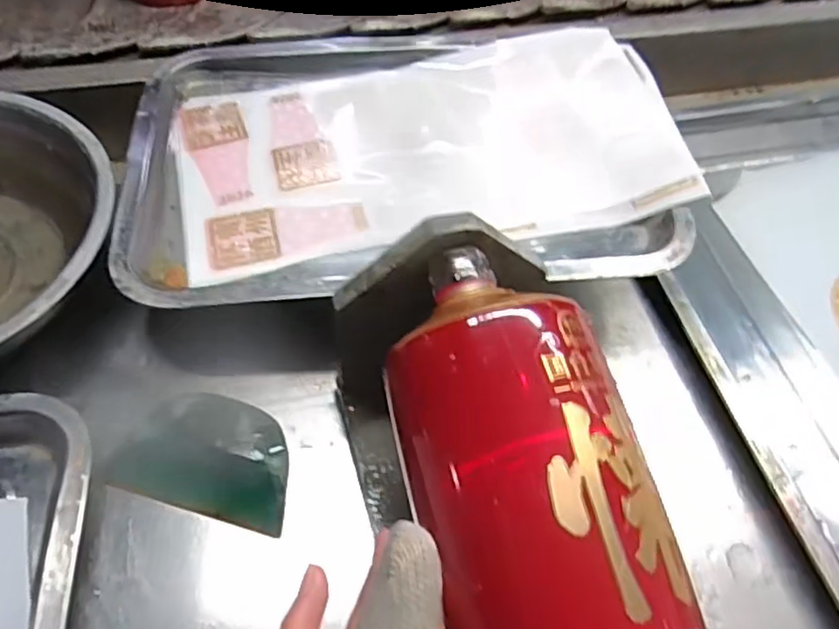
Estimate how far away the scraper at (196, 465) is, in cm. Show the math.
Edge pixels: (107, 460), (284, 516)
True size ≈ 9.5 cm
Size in the image = √((284 - 107)² + (516 - 460)²) = 186 px
Focal length ≈ 640 px
Depth = focal length · true size / size in the image = 640 · 9.5 / 186 = 32.7 cm
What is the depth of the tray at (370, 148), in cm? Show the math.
Edge pixels: (113, 220), (703, 178)
True size ≈ 36.1 cm
Size in the image = √((703 - 113)² + (220 - 178)²) = 591 px
Depth = focal length · true size / size in the image = 640 · 36.1 / 591 = 39.1 cm
